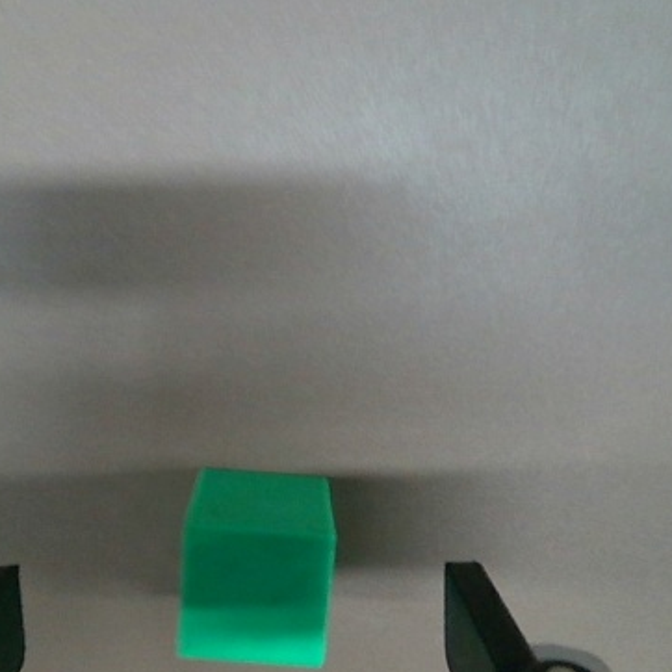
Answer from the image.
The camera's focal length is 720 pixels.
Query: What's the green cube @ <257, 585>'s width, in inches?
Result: 1.4 inches
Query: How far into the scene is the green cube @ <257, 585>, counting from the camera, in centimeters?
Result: 16.3 centimeters
